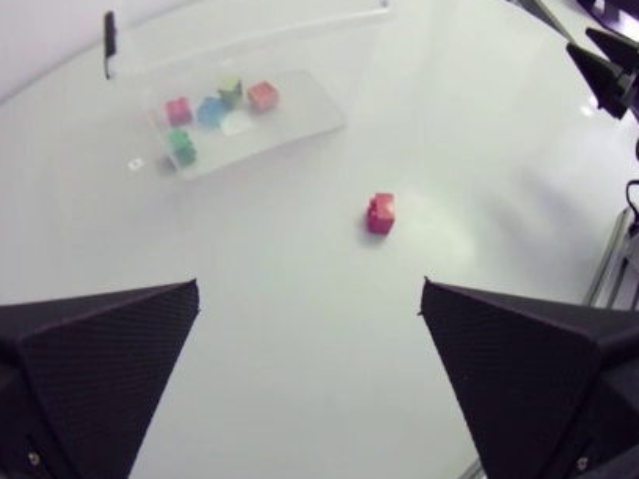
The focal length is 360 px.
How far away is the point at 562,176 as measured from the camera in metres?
0.439

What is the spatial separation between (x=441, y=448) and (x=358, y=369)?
115 millimetres

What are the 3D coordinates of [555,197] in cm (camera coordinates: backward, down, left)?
(-42.0, -5.0, -33.2)

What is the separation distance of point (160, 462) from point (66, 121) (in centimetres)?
49.2

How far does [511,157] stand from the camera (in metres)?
0.447

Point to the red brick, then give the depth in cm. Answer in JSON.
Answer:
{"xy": [380, 212], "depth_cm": 35.9}

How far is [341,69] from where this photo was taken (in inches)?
13.98

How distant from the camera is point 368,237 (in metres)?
0.377

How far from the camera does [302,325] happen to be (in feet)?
1.084

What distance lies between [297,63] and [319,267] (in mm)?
205

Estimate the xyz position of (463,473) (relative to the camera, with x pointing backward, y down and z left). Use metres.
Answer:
(-0.267, 0.227, -0.137)

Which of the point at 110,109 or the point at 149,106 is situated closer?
the point at 149,106

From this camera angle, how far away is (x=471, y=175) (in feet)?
1.398

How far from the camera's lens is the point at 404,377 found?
1.025ft

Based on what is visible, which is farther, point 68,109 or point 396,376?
point 68,109

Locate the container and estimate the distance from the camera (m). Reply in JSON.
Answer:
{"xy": [291, 112], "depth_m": 0.381}

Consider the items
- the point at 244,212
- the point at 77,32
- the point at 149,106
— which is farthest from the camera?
the point at 77,32

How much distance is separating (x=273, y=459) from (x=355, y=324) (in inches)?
5.90

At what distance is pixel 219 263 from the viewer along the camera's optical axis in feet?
1.159
